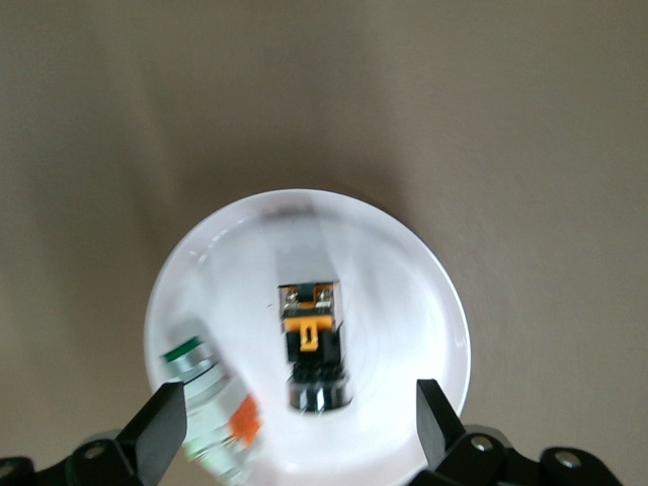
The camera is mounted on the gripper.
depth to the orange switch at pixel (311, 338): 0.199 m
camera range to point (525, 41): 0.204 m
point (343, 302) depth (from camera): 0.227 m
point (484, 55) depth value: 0.208 m
